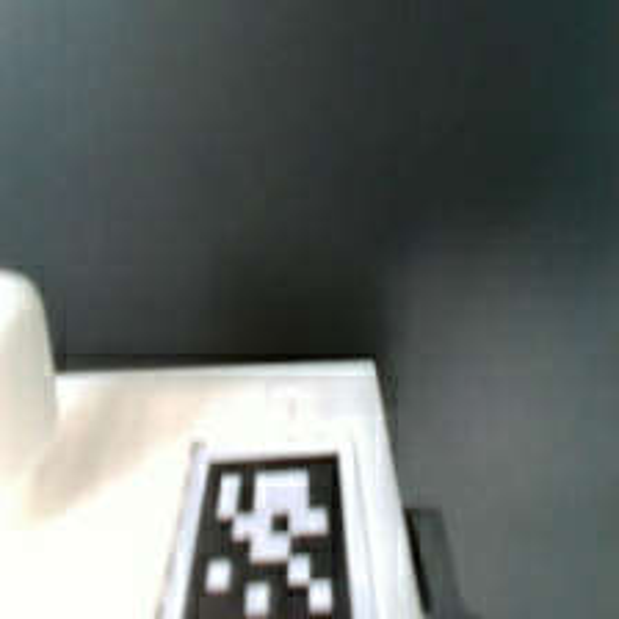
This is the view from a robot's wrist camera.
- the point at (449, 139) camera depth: 3.5 inches.
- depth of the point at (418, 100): 3.4 inches.
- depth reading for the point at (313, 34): 3.3 inches.
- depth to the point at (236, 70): 3.4 inches.
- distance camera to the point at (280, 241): 3.6 inches.
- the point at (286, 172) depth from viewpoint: 3.5 inches.
